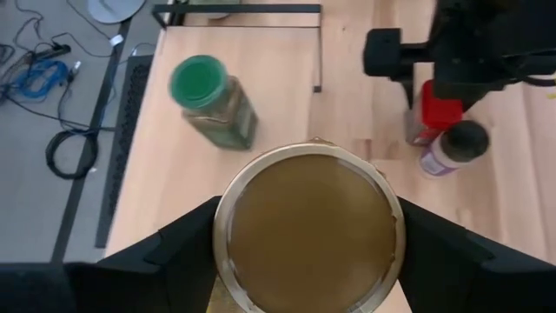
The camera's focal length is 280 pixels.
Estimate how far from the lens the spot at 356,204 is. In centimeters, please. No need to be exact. I'd estimate 8 cm.
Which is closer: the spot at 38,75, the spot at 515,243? The spot at 515,243, it seems.
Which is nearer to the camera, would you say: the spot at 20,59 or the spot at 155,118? It looks like the spot at 155,118 is nearer.
